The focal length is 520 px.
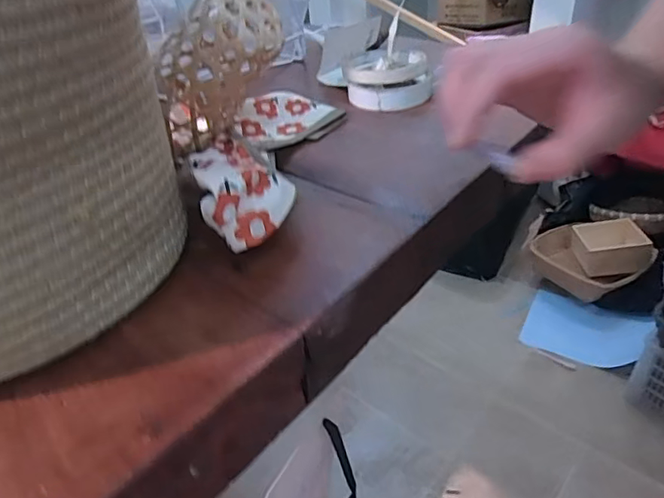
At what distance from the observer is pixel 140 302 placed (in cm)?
29.6

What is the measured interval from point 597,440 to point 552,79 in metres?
1.072

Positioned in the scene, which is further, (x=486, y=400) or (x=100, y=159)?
(x=486, y=400)

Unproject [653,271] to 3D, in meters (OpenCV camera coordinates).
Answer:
(0.815, 0.057, 1.349)

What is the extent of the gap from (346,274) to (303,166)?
0.496 feet

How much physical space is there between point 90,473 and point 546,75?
0.936 feet

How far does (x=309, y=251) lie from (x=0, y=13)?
208 millimetres

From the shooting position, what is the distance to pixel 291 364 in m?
0.278

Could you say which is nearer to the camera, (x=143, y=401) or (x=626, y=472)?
(x=143, y=401)

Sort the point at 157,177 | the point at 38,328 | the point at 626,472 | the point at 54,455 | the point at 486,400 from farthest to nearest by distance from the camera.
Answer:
1. the point at 486,400
2. the point at 626,472
3. the point at 157,177
4. the point at 38,328
5. the point at 54,455

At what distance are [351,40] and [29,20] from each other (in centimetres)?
44.8

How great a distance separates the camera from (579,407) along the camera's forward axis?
1.186 meters

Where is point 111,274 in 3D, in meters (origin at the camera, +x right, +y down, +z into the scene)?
(-0.120, 0.014, 0.277)

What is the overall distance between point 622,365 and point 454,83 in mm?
1204

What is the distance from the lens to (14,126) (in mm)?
214

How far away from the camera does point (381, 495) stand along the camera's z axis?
3.461 feet

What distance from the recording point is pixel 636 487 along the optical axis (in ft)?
3.292

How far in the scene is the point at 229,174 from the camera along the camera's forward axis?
1.023 feet

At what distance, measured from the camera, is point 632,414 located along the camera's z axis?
115.6cm

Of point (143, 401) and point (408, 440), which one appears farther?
point (408, 440)

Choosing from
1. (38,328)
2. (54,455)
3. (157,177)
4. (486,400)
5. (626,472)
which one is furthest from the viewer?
(486,400)

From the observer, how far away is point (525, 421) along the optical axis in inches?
45.96

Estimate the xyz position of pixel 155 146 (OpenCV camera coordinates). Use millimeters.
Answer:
(-104, -60, 302)
